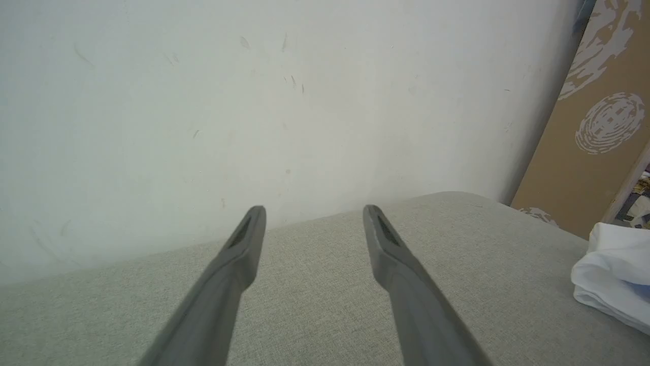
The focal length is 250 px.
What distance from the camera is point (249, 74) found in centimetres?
39.8

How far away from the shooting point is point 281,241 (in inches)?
13.18

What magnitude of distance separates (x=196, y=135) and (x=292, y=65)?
19.6 cm

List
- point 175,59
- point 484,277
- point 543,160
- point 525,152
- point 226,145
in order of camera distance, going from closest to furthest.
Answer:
point 484,277 < point 175,59 < point 226,145 < point 543,160 < point 525,152

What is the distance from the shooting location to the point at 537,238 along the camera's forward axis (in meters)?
0.357

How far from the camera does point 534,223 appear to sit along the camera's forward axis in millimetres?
397

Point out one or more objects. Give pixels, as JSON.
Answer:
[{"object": "garment", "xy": [617, 275]}]

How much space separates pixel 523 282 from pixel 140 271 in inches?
17.25

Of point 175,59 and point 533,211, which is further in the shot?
point 533,211

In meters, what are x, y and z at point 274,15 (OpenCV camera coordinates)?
(-0.075, -0.249, 0.382)

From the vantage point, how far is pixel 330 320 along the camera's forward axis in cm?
22.2

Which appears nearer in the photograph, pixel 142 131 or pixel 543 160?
pixel 142 131

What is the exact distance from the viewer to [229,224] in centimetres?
48.3

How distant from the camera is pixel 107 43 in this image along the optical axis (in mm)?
306

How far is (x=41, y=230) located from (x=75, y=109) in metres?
0.191

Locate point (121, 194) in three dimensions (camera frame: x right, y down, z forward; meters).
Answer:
(-0.310, 0.027, 0.379)

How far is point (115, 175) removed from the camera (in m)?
0.366

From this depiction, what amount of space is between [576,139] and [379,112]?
24.32 inches
